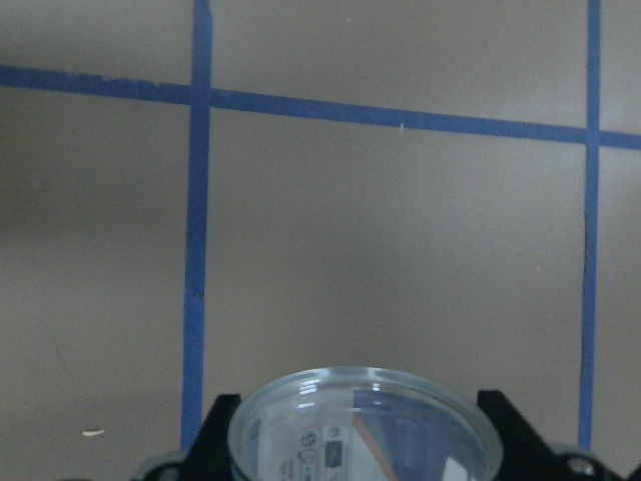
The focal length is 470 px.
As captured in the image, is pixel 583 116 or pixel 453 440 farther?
pixel 583 116

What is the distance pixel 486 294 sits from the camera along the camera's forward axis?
0.274 metres

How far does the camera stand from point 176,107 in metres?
0.232

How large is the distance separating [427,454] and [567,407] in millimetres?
160

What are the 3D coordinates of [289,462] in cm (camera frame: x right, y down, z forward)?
(-1.4, 9.9, 20.8)

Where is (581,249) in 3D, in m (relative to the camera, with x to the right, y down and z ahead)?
(0.162, 0.004, 0.290)

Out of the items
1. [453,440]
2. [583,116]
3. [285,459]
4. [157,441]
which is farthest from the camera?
[583,116]

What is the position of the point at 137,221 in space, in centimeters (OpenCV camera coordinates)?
(-9.0, -1.0, 22.8)

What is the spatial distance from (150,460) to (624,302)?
0.296 meters

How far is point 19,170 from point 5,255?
40 millimetres

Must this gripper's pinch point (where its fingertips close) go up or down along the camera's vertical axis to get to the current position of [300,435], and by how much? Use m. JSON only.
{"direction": "down", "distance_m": 0.030}

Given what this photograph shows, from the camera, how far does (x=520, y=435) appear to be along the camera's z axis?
120 mm

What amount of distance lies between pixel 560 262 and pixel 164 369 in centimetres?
23.8

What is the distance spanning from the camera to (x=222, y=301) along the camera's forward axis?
0.779ft

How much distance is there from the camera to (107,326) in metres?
0.225

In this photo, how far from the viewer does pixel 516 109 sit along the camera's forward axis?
0.279 m

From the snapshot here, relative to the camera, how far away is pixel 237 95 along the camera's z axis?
0.239 meters

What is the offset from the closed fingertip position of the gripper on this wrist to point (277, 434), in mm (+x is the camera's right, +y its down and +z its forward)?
(-32, 30, 53)

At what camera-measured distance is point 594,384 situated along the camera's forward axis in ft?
0.963

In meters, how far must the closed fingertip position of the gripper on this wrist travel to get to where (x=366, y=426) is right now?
0.045

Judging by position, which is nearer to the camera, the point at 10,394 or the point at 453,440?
the point at 453,440

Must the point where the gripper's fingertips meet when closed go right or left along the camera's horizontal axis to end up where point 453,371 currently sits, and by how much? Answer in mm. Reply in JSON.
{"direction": "right", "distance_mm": 64}

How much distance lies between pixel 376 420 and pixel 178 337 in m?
0.105

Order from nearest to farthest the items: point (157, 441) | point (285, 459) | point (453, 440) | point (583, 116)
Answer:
point (453, 440) → point (285, 459) → point (157, 441) → point (583, 116)

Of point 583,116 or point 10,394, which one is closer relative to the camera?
point 10,394

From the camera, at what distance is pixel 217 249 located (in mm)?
237
